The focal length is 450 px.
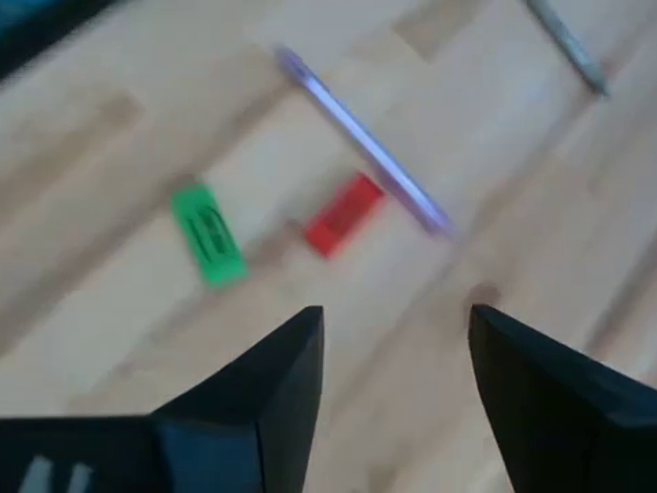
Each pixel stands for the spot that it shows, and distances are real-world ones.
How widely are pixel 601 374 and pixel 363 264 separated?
17.1 cm

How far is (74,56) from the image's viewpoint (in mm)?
226

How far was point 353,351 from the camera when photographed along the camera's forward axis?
22.8 cm

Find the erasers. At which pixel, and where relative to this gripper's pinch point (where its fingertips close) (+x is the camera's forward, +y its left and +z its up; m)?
(344, 215), offset (0.130, 0.010, 0.035)

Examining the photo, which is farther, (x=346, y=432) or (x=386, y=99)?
(x=386, y=99)

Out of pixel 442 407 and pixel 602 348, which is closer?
pixel 442 407

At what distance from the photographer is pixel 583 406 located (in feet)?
0.192

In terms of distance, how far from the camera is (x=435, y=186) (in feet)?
0.821

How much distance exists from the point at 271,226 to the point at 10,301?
120 millimetres

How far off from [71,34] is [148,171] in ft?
0.257

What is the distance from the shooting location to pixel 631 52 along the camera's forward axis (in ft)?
0.961

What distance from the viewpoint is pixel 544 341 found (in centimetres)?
8.1

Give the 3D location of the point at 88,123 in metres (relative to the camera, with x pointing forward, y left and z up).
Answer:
(0.222, 0.116, 0.059)

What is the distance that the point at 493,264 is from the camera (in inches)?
9.81

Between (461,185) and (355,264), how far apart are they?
0.262 feet

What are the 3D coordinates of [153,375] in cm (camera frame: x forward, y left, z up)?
(21.0, 8.0, -6.0)

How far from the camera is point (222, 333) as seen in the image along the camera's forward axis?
0.218 m
